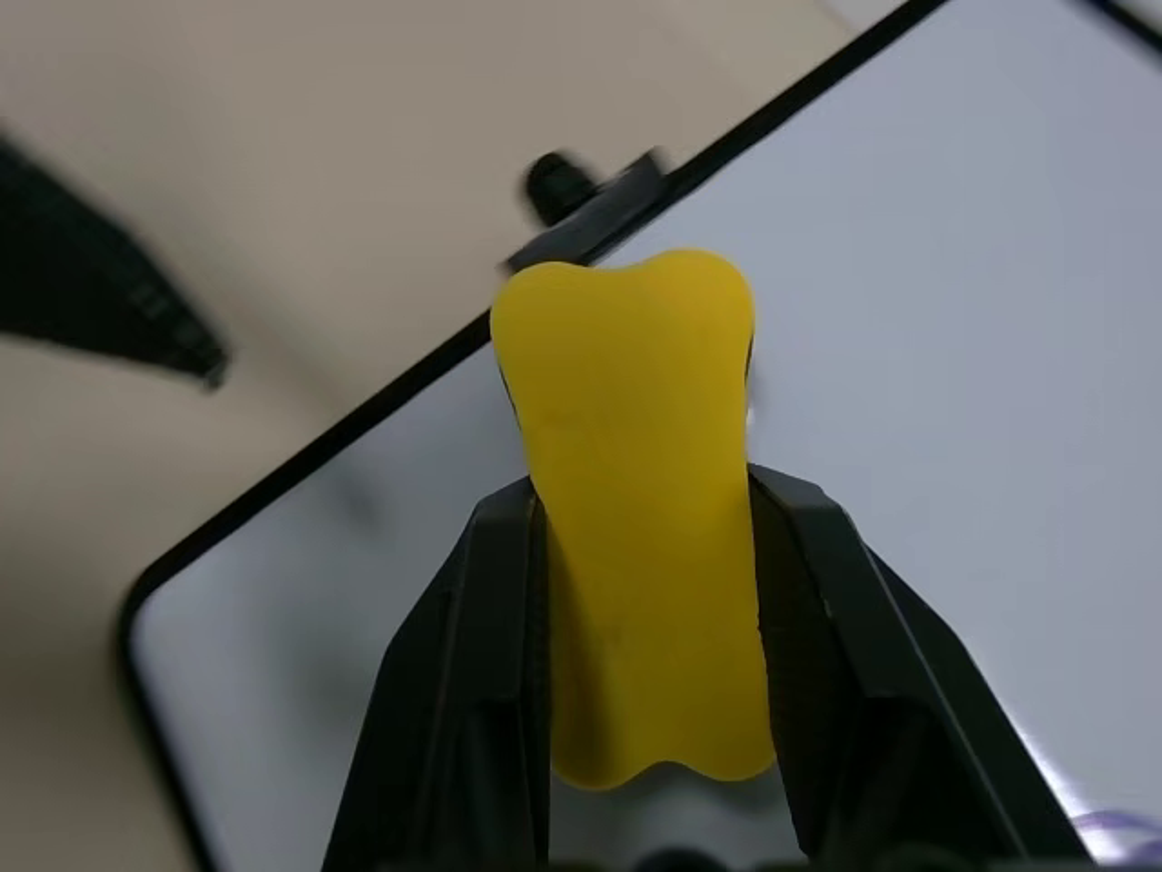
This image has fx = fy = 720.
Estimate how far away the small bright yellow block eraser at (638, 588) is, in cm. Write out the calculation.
True size ≈ 6.5 cm
Endpoints: (619, 269), (649, 766)
Size in the image = √((649 − 619)² + (766 − 269)²) = 498 px
Distance from the camera = focal length × true size / size in the image = 720 × 6.5 / 498 = 9.4 cm
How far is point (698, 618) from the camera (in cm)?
8.9
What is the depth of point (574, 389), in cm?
9.4
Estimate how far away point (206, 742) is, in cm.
11.8
